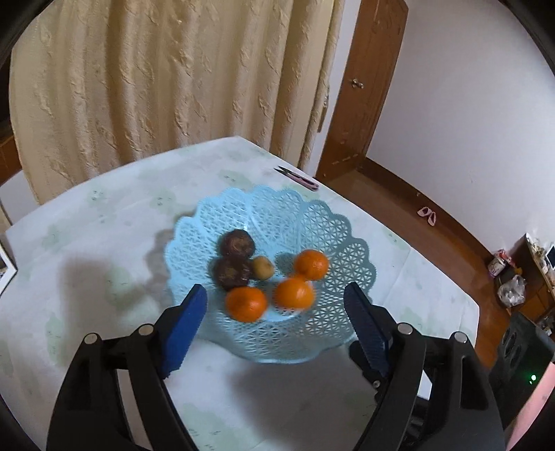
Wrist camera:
**Question:** Let me know the depth of pixel (348,125). Give it in centimetres.
**Answer:** ~155.3 cm

**Question:** Give the 3D distance separating pixel (347,202) and the small greenish-brown fruit at (262,268). Give it in centimetres.
**Answer:** ~24.6 cm

**Question:** Give a pixel on a light blue lattice basket, and its distance along the optical axis in centimetres.
**Answer:** (347,250), 25.1 cm

**Question:** Out of pixel (436,307) and pixel (411,105), which is closer in?
**Answer:** pixel (436,307)

